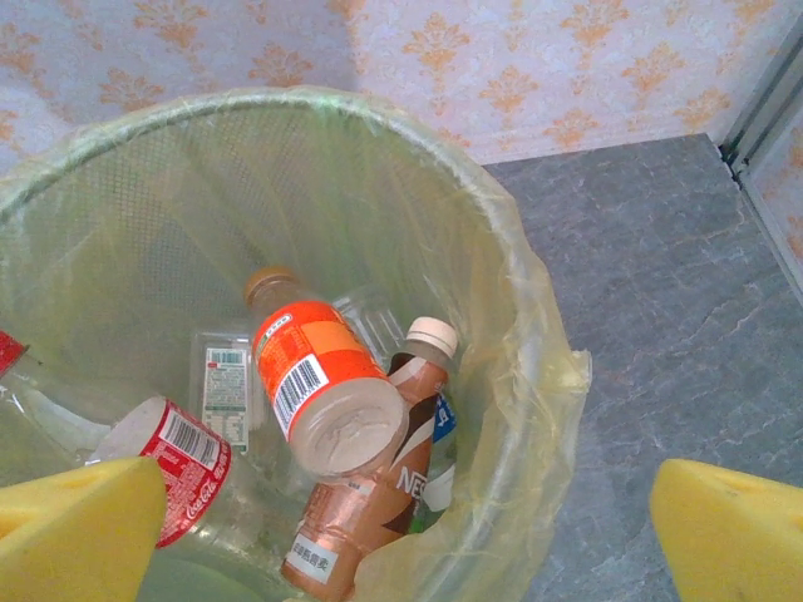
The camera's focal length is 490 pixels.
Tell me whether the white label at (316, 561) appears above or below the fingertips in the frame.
Below.
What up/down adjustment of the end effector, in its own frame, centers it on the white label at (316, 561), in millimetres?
down: 148
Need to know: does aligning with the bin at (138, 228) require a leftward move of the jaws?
Yes.
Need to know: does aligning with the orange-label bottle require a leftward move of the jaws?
Yes.
